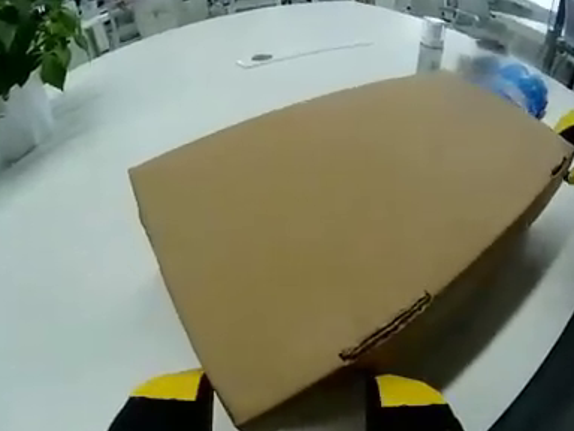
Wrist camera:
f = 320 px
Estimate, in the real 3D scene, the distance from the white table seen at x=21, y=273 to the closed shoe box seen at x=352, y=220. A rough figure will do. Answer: around 0.33 meters
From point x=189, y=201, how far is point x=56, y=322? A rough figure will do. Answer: around 0.19 meters
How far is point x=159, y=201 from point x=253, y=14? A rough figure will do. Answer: around 1.02 meters
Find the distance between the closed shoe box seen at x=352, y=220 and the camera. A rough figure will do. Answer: around 0.12 meters
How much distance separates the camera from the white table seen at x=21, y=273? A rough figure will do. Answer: around 0.24 meters
